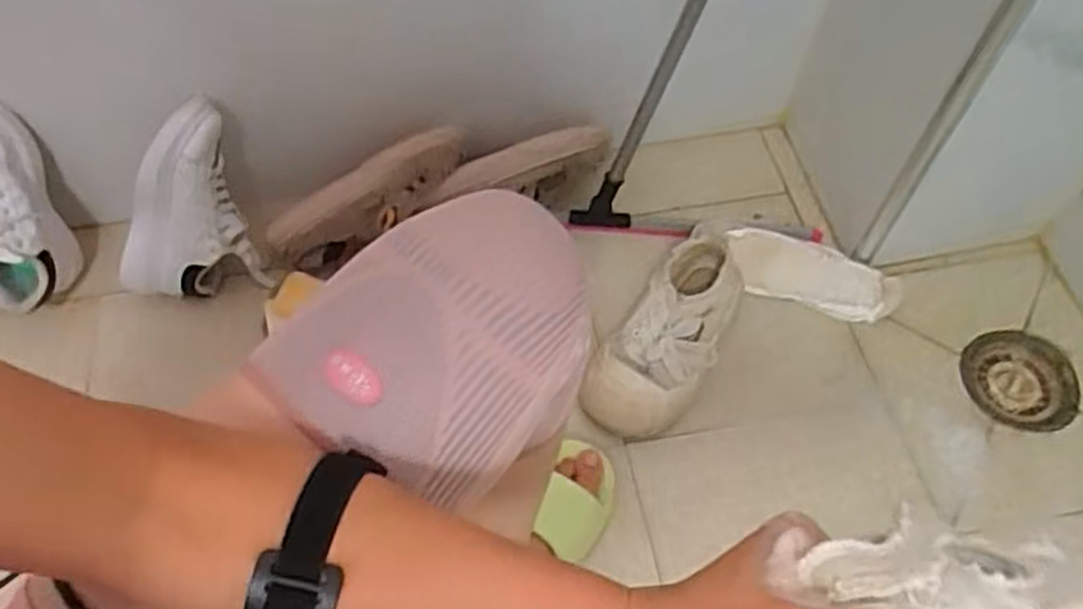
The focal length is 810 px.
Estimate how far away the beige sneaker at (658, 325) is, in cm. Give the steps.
Edge pixels: (726, 237), (600, 427)
Physical size parallel to the image plane ≈ 25.6 cm
Size in the image = √((726 - 600)² + (427 - 237)²) = 228 px
Depth = focal length × physical size / size in the image = 810 × 25.6 / 228 = 90.9 cm
